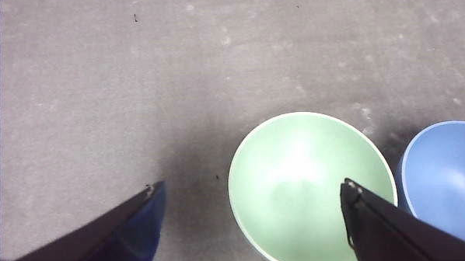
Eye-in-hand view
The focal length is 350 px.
### Determine if the blue bowl at [445, 177] is positioned left of the end effector.
No

### Range to the blue bowl at [445, 177]? Round it. Use a full sentence.
The blue bowl at [445, 177] has a depth from the camera of 40cm.

### The distance from the gripper fingertips to the green bowl at [290, 165] is what? Round it. Use a full sentence.
The straight-line distance between the gripper tips and the green bowl at [290, 165] is 26cm.

